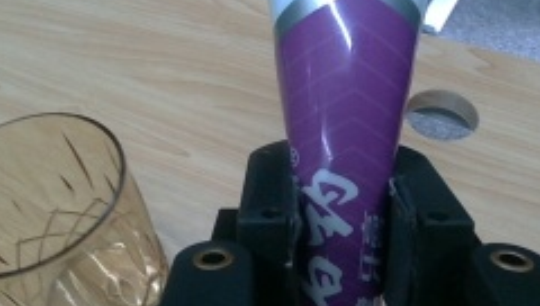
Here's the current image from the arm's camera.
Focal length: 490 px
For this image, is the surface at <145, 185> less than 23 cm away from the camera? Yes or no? no
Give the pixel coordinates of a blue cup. I can't find the blue cup in this picture.
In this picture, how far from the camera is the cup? Maybe 24.7 cm.
